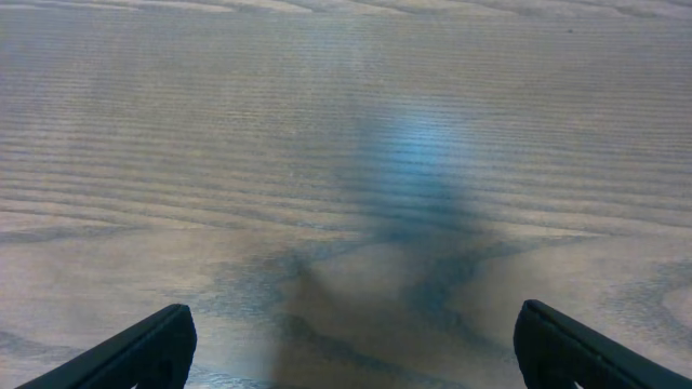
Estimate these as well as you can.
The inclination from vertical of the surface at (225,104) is 90°.
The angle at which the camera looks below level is 64°.
